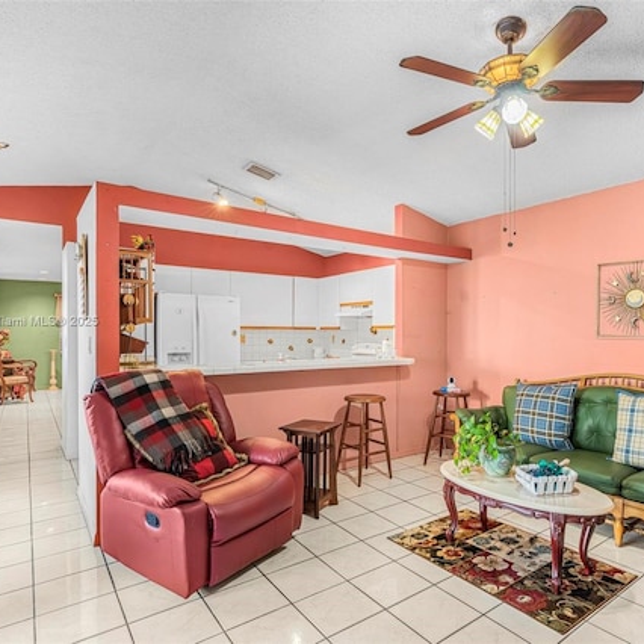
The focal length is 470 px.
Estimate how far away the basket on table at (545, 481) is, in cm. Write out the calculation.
Endpoints: (514, 476), (576, 482)
True size ≈ 35.3 cm
Apparent size = √((576 − 514)² + (482 − 476)²) = 62 px
Distance from the camera = focal length × true size ÷ apparent size = 470 × 35.3 ÷ 62 = 267.6 cm
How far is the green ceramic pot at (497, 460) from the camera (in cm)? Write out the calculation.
Endpoints: (480, 460), (515, 460)
True size ≈ 21.9 cm
Apparent size = 515 − 480 = 35 px
Distance from the camera = focal length × true size ÷ apparent size = 470 × 21.9 ÷ 35 = 294.1 cm
